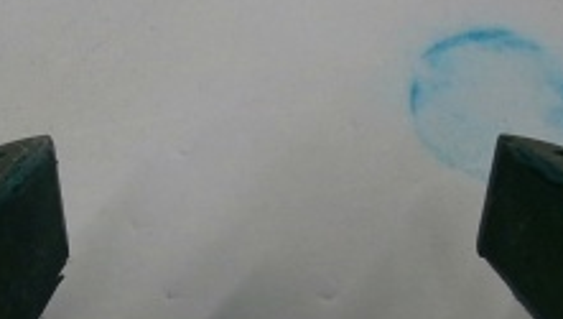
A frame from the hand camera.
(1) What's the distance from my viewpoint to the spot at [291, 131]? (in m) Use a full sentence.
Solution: The spot at [291, 131] sits 0.150m from the camera.
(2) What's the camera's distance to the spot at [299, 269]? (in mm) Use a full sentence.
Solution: The spot at [299, 269] sits 128mm from the camera.
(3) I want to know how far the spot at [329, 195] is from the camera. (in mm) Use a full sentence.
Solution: The spot at [329, 195] is at a depth of 138mm.
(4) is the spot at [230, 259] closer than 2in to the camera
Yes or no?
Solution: no
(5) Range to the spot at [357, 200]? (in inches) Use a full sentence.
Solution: The depth of the spot at [357, 200] is 5.4in.
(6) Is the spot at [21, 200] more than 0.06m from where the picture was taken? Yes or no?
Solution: yes
